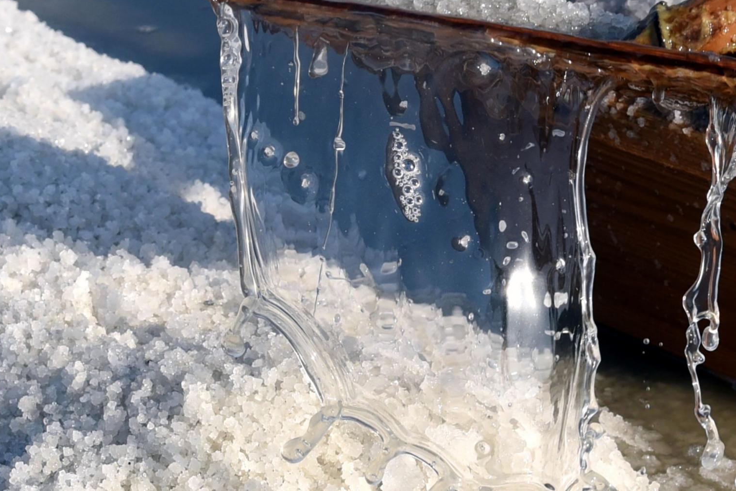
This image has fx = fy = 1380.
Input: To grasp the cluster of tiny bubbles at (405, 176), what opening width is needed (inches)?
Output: Approx. 0.9 in
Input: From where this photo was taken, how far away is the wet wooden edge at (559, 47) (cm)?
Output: Approx. 90.7 cm
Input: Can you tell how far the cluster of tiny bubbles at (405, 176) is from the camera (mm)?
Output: Approx. 1002 mm
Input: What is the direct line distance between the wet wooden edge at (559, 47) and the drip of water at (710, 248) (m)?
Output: Approx. 0.233 m
